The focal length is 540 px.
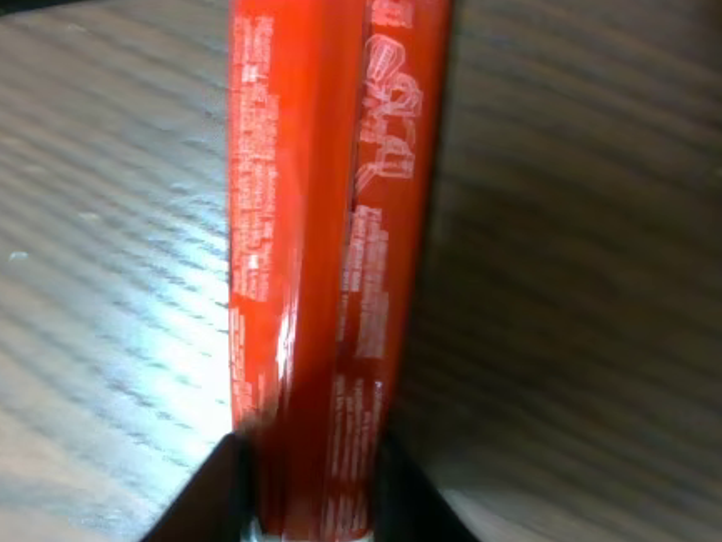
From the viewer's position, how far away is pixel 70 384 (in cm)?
10.5

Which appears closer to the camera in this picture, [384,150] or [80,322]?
[384,150]

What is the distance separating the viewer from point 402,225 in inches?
3.09

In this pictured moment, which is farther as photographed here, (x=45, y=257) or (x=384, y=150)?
(x=45, y=257)

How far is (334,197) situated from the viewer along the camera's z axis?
0.07m

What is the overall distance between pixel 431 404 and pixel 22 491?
0.10 meters

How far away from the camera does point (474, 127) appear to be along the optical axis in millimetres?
81

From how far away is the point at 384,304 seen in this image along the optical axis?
0.262 feet

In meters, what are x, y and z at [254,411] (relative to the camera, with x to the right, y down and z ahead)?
(-0.017, 0.022, 0.082)

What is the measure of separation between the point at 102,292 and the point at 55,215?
17mm

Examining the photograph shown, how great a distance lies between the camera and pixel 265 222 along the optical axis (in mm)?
77

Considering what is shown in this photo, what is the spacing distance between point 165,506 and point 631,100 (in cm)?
11.1

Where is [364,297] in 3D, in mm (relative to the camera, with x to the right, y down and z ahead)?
(0, 4, 79)

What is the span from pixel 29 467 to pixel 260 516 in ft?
0.21

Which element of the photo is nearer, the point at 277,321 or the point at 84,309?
the point at 277,321

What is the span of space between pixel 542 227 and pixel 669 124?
21 mm

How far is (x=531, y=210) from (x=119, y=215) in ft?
0.23

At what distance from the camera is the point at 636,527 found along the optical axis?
9.4cm

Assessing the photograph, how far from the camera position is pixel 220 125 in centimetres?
8.7

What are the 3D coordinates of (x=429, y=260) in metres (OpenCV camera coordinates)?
(0.011, -0.002, 0.088)

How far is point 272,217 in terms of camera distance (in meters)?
0.08
